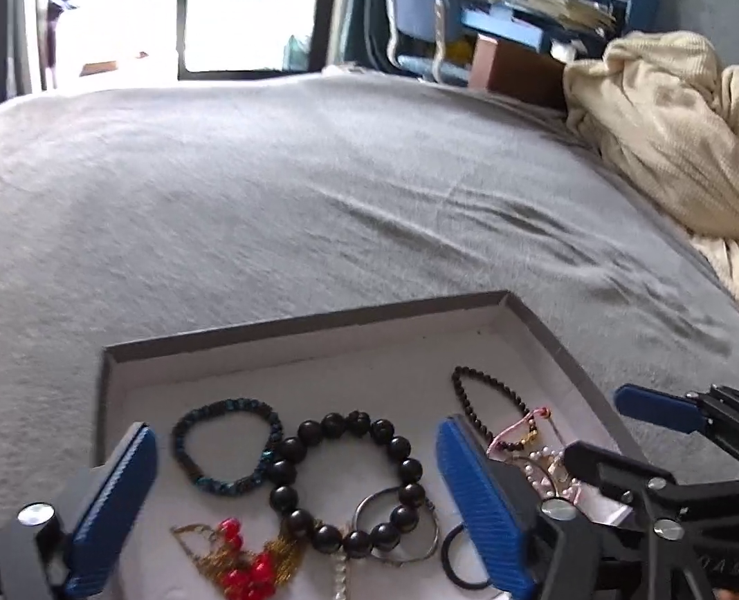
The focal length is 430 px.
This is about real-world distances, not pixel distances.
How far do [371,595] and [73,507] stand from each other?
15.2 centimetres

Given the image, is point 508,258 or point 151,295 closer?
point 151,295

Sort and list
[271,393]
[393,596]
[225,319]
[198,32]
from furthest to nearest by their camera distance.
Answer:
[198,32] → [225,319] → [271,393] → [393,596]

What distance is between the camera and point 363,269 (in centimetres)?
36.9

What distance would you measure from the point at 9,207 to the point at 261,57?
2.356m

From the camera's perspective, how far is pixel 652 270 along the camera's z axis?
569 millimetres

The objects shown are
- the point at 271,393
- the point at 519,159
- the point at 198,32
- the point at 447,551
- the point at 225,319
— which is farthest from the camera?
the point at 198,32

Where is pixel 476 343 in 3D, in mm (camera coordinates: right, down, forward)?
(84, 33, 324)

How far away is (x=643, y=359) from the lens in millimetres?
362

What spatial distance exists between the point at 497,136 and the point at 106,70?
270.1 cm

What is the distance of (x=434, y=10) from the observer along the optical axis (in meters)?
1.106

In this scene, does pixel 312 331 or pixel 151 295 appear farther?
pixel 151 295

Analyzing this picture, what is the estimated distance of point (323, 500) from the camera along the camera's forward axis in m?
0.201

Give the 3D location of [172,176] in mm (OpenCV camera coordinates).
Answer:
(-217, -142, 429)

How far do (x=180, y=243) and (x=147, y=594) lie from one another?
28.1 centimetres

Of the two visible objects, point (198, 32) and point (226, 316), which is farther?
point (198, 32)

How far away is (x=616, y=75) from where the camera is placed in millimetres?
891

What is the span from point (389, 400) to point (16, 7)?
2439 mm

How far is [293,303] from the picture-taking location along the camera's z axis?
31.3cm

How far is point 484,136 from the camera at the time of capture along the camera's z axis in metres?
0.819

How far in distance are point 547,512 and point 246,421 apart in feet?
0.605

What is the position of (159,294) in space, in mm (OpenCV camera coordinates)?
(-153, -5, 287)

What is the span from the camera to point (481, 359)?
1.021 feet
